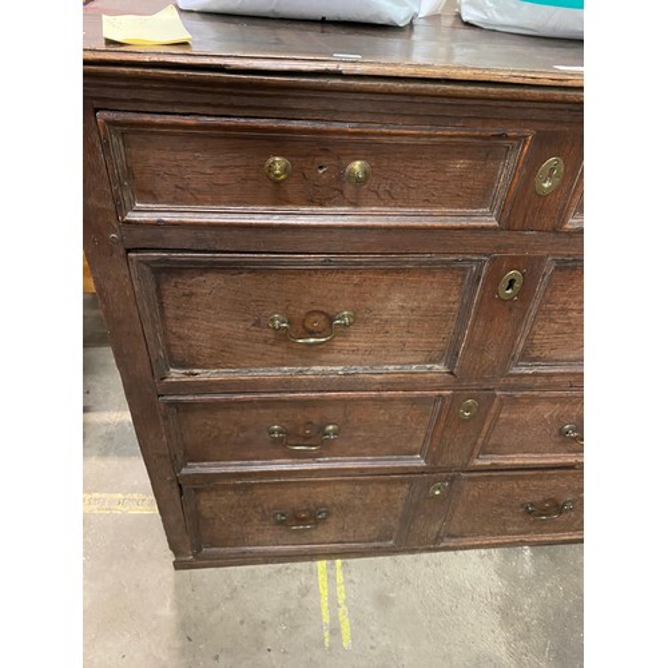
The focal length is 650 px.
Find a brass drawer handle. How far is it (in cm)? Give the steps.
Location: (313, 325)
Endpoints: (271, 327), (354, 321)
Size in pixels = sqrt((354 - 271)^2 + (327 - 321)^2) = 83 px
Physical size: about 10.3 cm
Depth = focal length * physical size / size in pixels = 650 * 10.3 / 83 = 80.7 cm
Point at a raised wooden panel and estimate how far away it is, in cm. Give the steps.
Location: (314, 160)
Endpoints: (110, 160), (511, 177)
Size in pixels = sqrt((511 - 110)^2 + (177 - 160)^2) = 401 px
Physical size: about 42.3 cm
Depth = focal length * physical size / size in pixels = 650 * 42.3 / 401 = 68.6 cm
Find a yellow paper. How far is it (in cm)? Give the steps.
Location: (146, 28)
Endpoints: (102, 28), (185, 28)
Size in pixels = 185 - 102 = 83 px
Physical size: about 8.4 cm
Depth = focal length * physical size / size in pixels = 650 * 8.4 / 83 = 65.8 cm
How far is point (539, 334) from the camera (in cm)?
84.9
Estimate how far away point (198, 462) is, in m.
0.94
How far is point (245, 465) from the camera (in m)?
0.95
